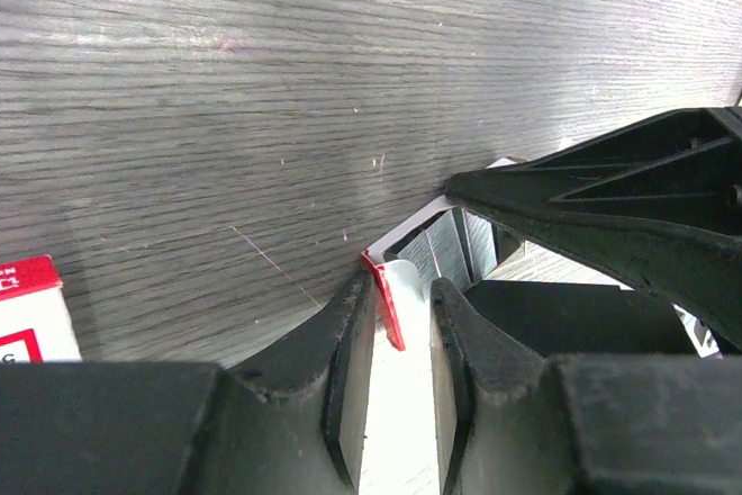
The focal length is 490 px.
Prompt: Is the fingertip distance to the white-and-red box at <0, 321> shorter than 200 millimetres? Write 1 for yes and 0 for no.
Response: 1

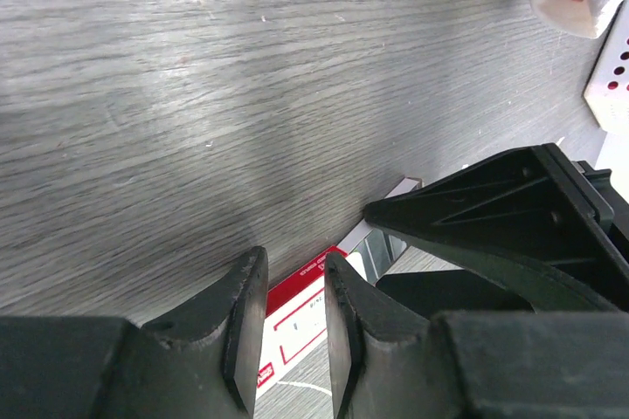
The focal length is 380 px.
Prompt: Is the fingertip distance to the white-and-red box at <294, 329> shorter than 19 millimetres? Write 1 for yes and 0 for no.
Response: 0

